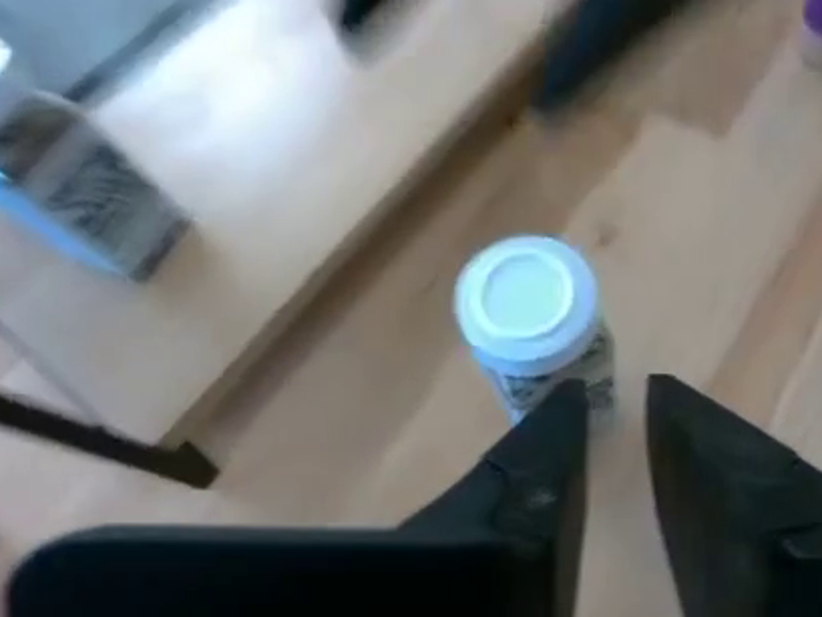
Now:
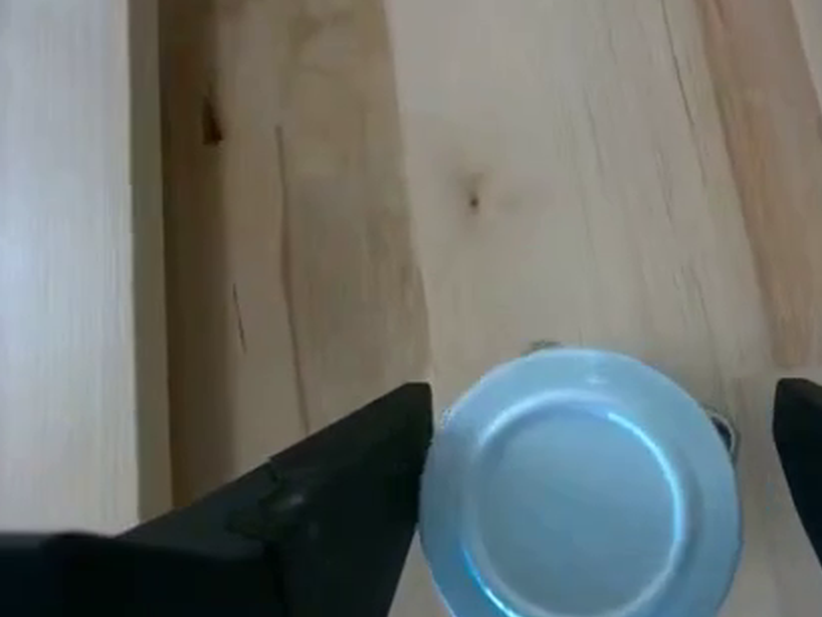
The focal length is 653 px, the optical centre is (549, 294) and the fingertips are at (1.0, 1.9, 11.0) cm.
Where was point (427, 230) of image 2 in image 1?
[569, 235]
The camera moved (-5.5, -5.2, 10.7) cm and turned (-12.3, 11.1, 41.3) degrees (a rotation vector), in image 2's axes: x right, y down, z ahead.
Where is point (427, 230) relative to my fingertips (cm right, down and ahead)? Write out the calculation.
Match in image 1: (569, 235)
Lens distortion: small
With the camera's turn undone = (569, 235) rotated by (12.3, -11.1, -41.3) degrees = (352, 145)
Disparity in y = 145 - 230 = -85 px
Pixels from centre = 145 - 294 = -149 px
Depth = (focal length * move down - pixels from centre * move ahead) / disparity = (653 * (-5.2) - (-149) * 10.7) / (-85) = (-3395.6 - (-1594.3)) / (-85) = -1801.3 / (-85) = 21.2 cm
Right of the camera = (x - centre x) * depth / focal length = (427 - 549) * 21.2 / 653 = -4.0 cm
Down from the camera = (y - centre y) * depth / focal length = (230 - 294) * 21.2 / 653 = -2.1 cm
From the fingertips = (right, down, depth) - fingertips = (-4.0, -2.1, 21.2) - (1.0, 1.9, 11.0) = (-5.0, -4.0, 10.2) cm
Would the fingertips close on that exact spot? no
